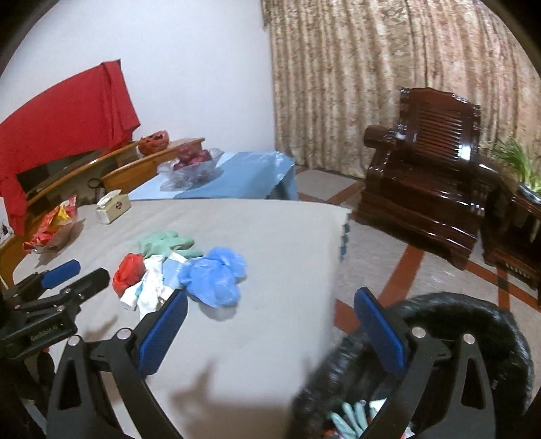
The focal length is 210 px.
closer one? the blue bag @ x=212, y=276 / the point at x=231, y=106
The blue bag @ x=212, y=276.
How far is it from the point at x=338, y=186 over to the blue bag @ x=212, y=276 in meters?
Around 1.77 m.
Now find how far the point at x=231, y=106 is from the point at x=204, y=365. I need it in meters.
Around 2.27 m.
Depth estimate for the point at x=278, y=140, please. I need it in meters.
Around 2.48 m.
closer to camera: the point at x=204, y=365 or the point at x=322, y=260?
The point at x=204, y=365.
